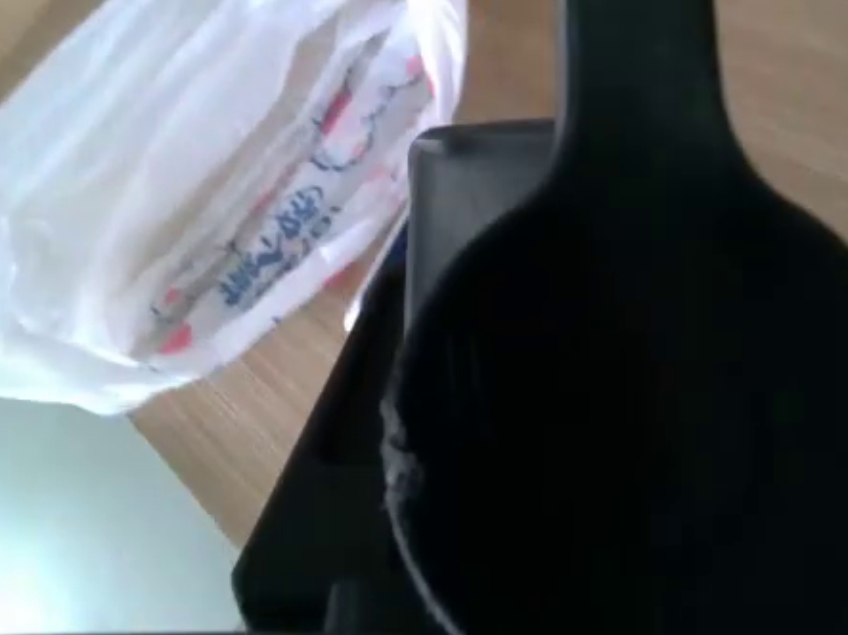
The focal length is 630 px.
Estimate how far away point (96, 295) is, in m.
0.430
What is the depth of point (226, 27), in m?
0.397
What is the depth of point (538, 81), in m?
0.396
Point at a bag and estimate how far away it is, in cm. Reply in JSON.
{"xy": [180, 182], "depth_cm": 44.3}
